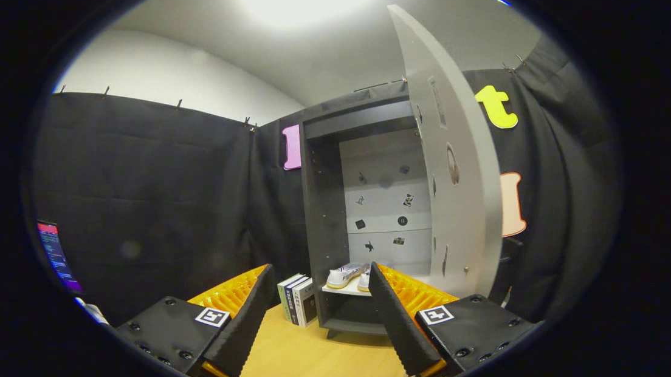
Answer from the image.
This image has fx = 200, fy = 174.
Euclidean the dark grey shoe cabinet @ <323, 204>–the spot at pixel <229, 69> - 159.5 cm.
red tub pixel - Red tub not found.
excess range of the spot at pixel <278, 132> relative to the spot at pixel <323, 150> - 36.5 cm.
